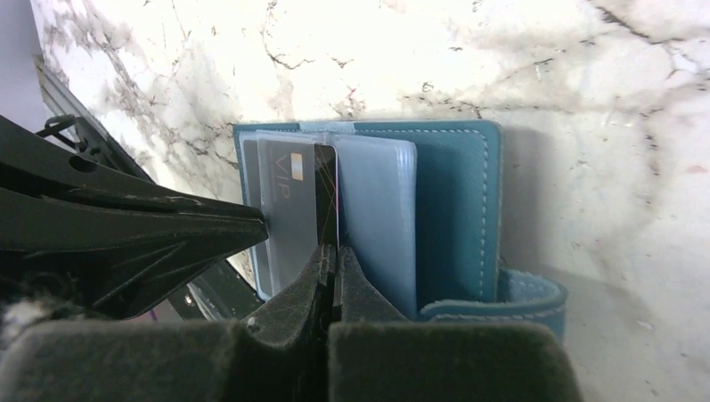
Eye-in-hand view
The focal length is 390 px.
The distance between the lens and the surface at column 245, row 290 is 10 inches.
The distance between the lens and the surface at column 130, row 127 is 13 inches.
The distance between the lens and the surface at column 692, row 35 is 3 inches.
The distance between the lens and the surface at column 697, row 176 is 3 inches.
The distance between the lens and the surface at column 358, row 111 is 6 inches.
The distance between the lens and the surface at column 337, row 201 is 6 inches.
